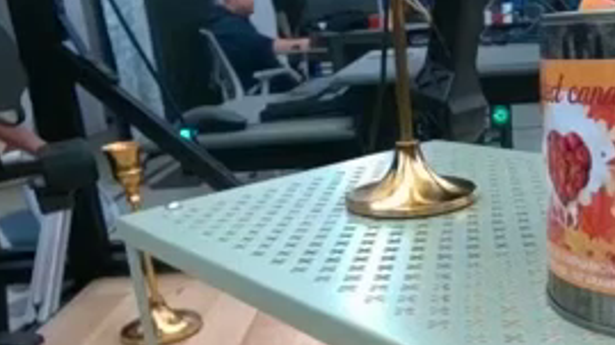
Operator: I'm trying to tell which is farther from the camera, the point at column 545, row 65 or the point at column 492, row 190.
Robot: The point at column 492, row 190.
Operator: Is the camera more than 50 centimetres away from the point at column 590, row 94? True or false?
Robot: False.
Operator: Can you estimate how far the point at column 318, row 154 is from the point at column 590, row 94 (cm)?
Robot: 99.3 centimetres.
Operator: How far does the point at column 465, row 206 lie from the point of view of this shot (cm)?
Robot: 35.0 centimetres.
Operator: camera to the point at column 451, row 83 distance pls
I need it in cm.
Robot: 69.2 centimetres.
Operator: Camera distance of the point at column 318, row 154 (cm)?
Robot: 118.3 centimetres.
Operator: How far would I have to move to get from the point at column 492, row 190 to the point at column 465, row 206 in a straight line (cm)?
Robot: 3.4 centimetres.
